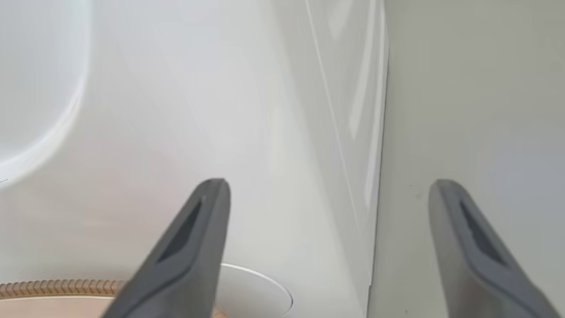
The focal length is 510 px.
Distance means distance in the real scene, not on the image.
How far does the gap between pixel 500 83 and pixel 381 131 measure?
182 millimetres

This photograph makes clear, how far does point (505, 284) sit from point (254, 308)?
362 millimetres

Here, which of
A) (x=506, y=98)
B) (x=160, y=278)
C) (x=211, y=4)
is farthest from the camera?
(x=506, y=98)

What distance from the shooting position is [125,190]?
0.325 metres

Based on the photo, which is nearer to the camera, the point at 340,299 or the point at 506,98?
the point at 340,299

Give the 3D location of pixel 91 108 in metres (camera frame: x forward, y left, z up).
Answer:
(0.273, 0.102, 0.027)

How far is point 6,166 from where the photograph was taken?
0.346 metres

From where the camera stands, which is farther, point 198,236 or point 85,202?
point 85,202

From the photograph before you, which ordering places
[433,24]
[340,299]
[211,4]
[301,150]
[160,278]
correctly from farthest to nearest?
[433,24]
[340,299]
[301,150]
[211,4]
[160,278]

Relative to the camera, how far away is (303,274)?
0.365 m

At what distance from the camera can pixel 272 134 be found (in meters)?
0.261

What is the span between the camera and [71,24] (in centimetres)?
24.4

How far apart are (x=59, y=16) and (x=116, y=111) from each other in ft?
0.181

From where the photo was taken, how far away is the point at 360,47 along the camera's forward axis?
418 millimetres

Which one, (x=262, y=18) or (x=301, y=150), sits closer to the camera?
(x=262, y=18)

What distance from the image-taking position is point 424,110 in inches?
23.88

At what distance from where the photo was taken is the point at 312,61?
26.0 centimetres

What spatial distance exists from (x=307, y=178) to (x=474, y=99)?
1.309 ft

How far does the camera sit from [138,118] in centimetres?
27.1

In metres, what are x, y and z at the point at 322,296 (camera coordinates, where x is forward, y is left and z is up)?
(0.384, -0.031, -0.103)

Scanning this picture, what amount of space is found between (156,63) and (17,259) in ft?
0.917

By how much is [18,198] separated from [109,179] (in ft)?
0.276

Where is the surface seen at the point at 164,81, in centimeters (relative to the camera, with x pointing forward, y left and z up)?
(24.7, 5.8, 3.8)
